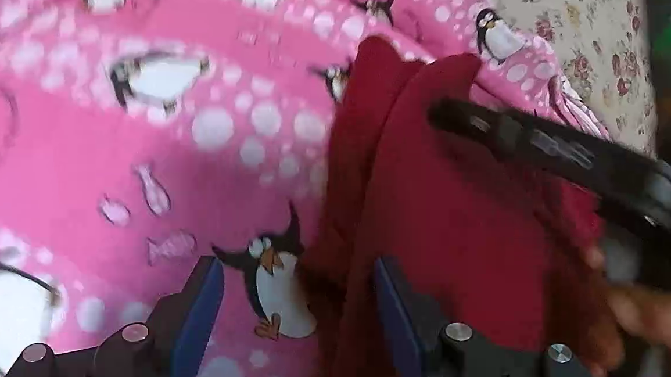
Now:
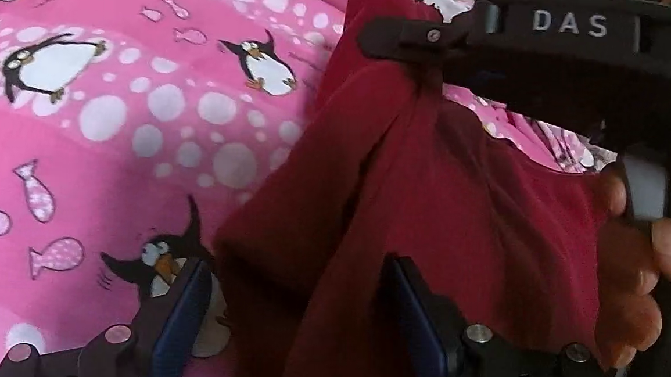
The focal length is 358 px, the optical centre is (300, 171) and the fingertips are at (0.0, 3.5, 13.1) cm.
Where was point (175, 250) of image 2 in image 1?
[277, 245]
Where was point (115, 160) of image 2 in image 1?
[225, 167]
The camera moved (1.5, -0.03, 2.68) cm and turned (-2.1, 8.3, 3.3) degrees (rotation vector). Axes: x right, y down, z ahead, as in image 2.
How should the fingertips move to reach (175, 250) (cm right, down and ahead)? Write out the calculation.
Same point in image 1: (277, 245)
Lens distortion: too large to triangulate
Depth ≈ 12.1 cm
Right of the camera ≈ -4.5 cm
Down from the camera ≈ 2.8 cm
From the fingertips = (right, down, depth) - fingertips = (-4.5, 2.8, 12.1) - (0.0, 3.5, 13.1) = (-4.5, -0.7, -1.0) cm
If I closed now, would that point be between the fingertips? maybe
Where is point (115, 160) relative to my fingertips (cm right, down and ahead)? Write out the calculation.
Same point in image 1: (225, 167)
Lens distortion: too large to triangulate
Depth ≈ 12.6 cm
Right of the camera ≈ -7.2 cm
Down from the camera ≈ -0.4 cm
From the fingertips = (right, down, depth) - fingertips = (-7.2, -0.4, 12.6) - (0.0, 3.5, 13.1) = (-7.2, -3.9, -0.5) cm
If I closed now, would that point be between the fingertips? no
